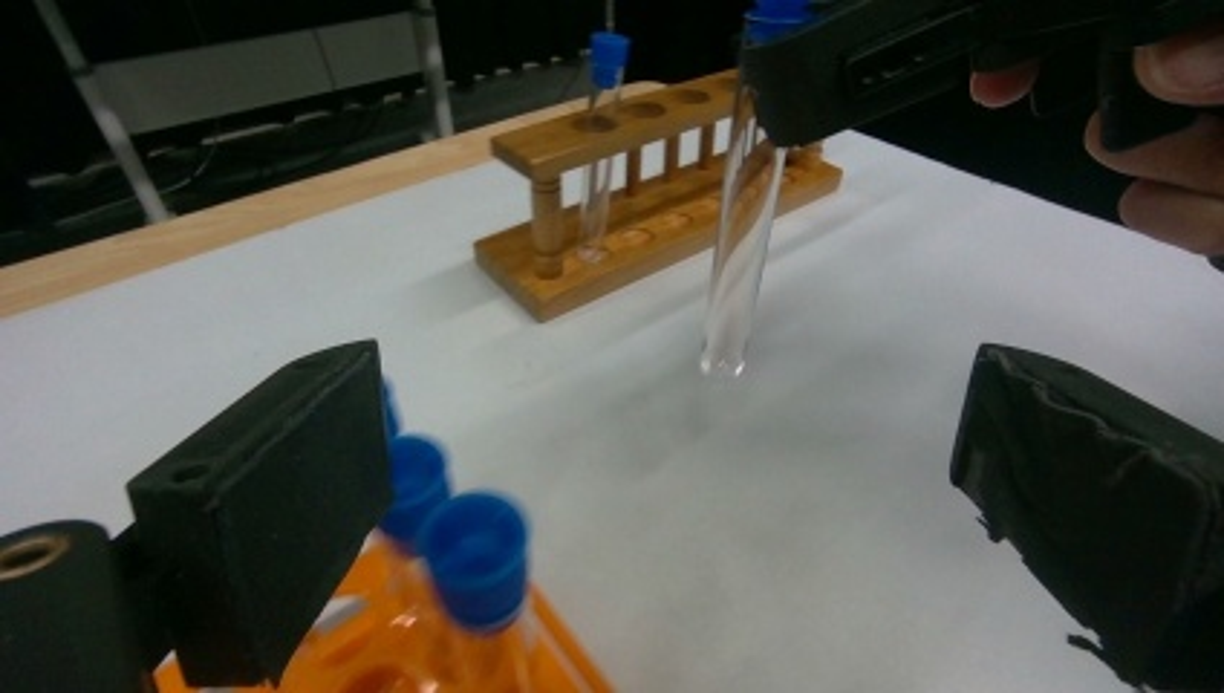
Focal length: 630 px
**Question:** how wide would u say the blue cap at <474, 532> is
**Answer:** around 1.4 cm

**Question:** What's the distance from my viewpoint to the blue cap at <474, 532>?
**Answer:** around 9.5 cm

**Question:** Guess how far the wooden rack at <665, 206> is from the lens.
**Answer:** around 37.7 cm

